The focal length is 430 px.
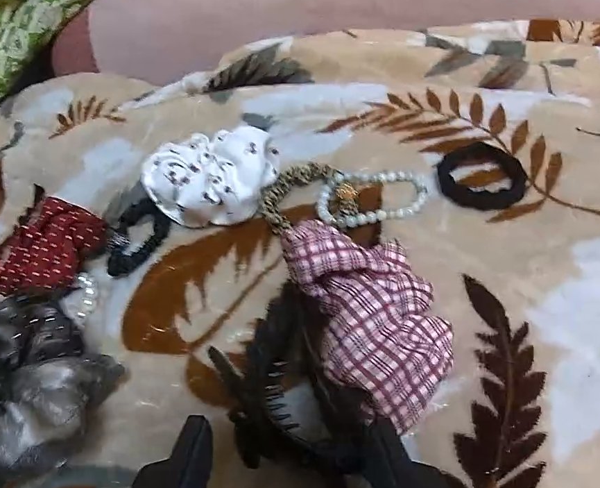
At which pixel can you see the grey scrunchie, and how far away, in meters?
(32,385), 0.140 meters

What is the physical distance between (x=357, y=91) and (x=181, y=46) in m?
0.23

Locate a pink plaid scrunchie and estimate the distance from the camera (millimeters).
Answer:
(379, 316), 140 millimeters

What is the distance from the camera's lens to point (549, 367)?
0.503 ft

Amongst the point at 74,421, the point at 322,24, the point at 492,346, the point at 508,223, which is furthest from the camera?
the point at 322,24

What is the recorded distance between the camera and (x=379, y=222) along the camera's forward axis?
0.771ft

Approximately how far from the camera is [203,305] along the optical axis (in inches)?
8.53

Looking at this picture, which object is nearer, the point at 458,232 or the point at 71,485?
the point at 71,485

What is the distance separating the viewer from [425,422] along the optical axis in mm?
152

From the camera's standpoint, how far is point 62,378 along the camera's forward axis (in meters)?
0.15

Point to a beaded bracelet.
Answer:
(379, 198)

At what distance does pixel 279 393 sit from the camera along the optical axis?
164 mm

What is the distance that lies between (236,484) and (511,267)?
0.537ft

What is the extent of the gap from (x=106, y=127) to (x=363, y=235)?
0.27 m

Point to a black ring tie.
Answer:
[480, 177]

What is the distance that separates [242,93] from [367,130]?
0.13m

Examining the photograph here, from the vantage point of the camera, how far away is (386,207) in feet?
0.79

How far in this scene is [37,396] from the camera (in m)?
0.14

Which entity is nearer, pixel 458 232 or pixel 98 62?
pixel 458 232

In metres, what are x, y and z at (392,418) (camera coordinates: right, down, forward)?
(0.029, 0.054, 0.123)

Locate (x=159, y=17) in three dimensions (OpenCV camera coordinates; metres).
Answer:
(-0.158, -0.272, 0.431)
